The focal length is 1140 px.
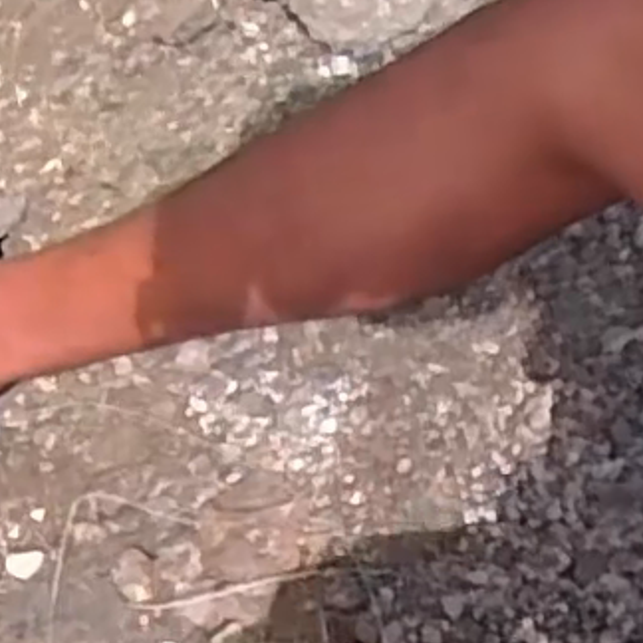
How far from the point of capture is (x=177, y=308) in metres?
0.581

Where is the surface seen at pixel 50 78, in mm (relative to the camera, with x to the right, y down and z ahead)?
(-237, -213, 969)

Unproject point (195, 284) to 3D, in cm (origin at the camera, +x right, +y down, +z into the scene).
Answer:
(-6.3, -1.9, 56.8)

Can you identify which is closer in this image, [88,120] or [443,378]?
[443,378]

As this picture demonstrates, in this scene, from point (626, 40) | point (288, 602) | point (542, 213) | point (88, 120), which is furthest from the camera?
point (88, 120)

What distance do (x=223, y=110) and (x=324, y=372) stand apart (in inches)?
10.15

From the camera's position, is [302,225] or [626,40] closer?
[626,40]

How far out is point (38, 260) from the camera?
0.626 m

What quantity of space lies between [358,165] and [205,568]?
258 mm

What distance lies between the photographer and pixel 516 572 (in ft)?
2.185

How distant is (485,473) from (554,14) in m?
0.315

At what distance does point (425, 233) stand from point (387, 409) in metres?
0.221

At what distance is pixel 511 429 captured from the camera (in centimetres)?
72.9

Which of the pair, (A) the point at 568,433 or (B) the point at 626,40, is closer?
(B) the point at 626,40

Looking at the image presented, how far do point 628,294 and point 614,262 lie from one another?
2.7cm

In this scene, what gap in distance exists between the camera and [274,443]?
27.78 inches

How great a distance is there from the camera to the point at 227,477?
689 millimetres

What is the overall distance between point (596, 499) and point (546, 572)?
0.061 meters

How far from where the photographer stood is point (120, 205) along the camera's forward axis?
32.81 inches

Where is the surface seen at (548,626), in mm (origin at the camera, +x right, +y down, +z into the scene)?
(122, 166, 648)

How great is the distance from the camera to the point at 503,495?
0.699m

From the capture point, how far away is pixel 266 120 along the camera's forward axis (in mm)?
879

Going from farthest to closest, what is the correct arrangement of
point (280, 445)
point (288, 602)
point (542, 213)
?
point (280, 445) > point (288, 602) > point (542, 213)
